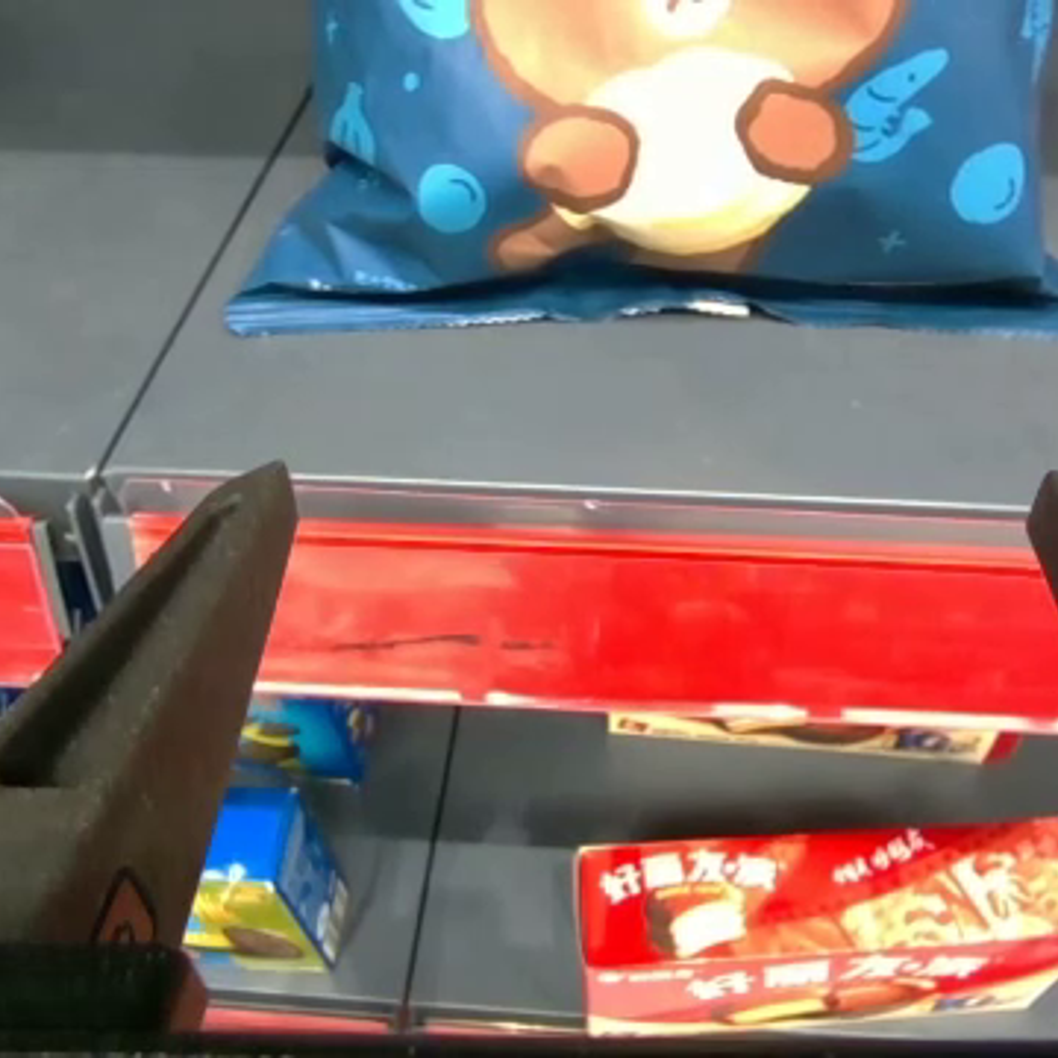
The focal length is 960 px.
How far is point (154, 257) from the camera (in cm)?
25.7
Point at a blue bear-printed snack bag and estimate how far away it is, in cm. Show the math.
Location: (609, 157)
Edges: (330, 167), (1035, 167)
Size in pixels = 1035 − 330 = 705 px
True size ≈ 15.5 cm
Depth = focal length × true size ÷ size in pixels = 960 × 15.5 ÷ 705 = 21.1 cm
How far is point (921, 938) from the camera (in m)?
0.44
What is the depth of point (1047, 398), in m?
0.22
